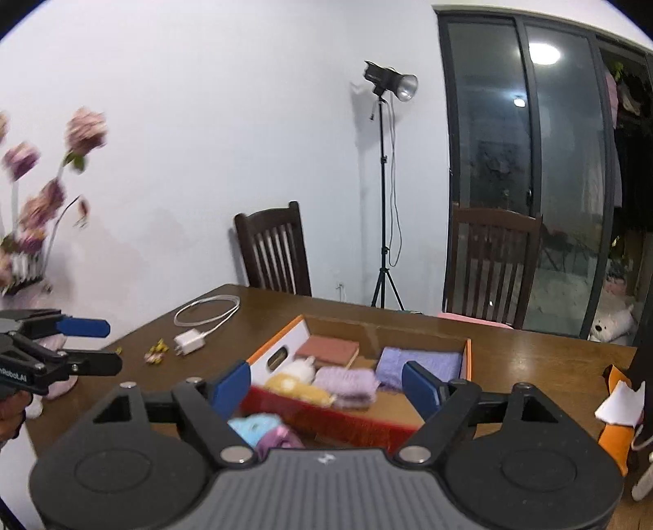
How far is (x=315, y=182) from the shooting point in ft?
4.80

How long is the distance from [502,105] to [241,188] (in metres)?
1.72

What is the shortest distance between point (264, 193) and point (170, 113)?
1.693ft

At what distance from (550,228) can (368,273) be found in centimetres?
136.0

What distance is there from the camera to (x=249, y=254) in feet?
3.29

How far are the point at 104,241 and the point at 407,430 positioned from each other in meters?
0.76

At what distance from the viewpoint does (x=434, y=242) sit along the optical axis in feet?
6.18

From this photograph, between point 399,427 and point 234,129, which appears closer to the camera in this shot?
point 399,427

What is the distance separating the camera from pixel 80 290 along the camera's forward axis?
554 mm

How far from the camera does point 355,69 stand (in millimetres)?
1614

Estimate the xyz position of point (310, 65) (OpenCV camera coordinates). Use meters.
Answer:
(-0.086, -1.166, 1.219)

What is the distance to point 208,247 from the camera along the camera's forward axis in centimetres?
92.7

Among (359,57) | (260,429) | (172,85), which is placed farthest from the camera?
(359,57)

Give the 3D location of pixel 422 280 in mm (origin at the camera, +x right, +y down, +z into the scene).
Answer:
(649, -95, 2014)

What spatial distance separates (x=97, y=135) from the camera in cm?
32.6

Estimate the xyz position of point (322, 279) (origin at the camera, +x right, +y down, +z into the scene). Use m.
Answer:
(-0.029, -0.085, 1.667)

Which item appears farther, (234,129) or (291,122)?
(291,122)

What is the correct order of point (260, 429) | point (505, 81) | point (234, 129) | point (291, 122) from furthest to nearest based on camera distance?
point (505, 81)
point (291, 122)
point (234, 129)
point (260, 429)

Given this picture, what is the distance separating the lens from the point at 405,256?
2.00 m

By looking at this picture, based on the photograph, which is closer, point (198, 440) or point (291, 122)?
point (198, 440)

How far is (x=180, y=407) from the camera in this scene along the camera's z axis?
75 mm

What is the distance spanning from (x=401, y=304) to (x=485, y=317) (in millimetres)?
871

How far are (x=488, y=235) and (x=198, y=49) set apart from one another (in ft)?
4.46
